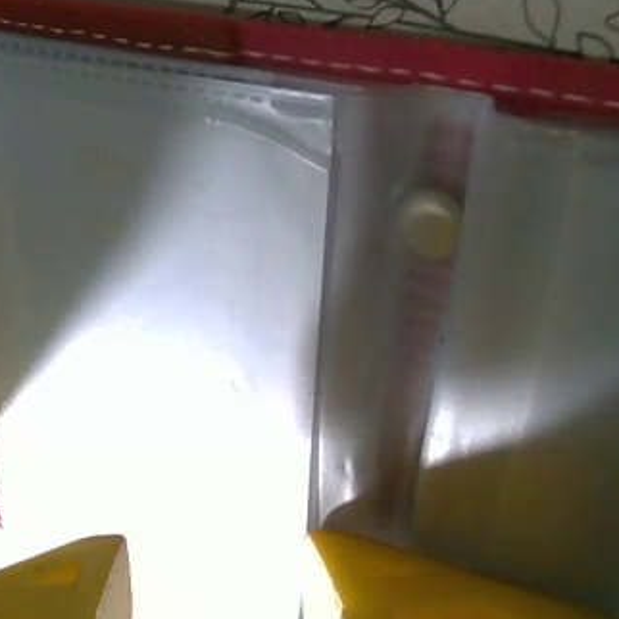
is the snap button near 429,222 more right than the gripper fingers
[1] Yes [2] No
1
